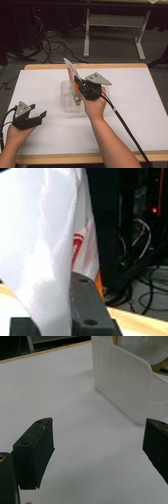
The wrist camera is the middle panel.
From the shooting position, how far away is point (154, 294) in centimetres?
175.5

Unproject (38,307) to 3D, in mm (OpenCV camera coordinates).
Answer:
(-9, 11, 68)

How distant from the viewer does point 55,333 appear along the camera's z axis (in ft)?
0.238

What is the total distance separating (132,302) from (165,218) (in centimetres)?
51.5

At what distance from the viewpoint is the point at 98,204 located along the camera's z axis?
4.897 ft

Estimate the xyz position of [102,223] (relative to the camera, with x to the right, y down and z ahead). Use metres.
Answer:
(0.075, -0.119, 1.530)

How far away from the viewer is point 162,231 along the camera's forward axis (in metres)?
1.929

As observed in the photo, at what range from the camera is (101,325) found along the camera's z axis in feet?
0.260

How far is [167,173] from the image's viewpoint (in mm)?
1887

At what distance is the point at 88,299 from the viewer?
94mm

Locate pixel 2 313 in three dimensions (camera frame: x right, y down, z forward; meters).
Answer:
(-0.113, 0.084, 0.457)

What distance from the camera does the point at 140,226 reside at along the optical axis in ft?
6.045

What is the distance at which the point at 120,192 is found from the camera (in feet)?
5.447
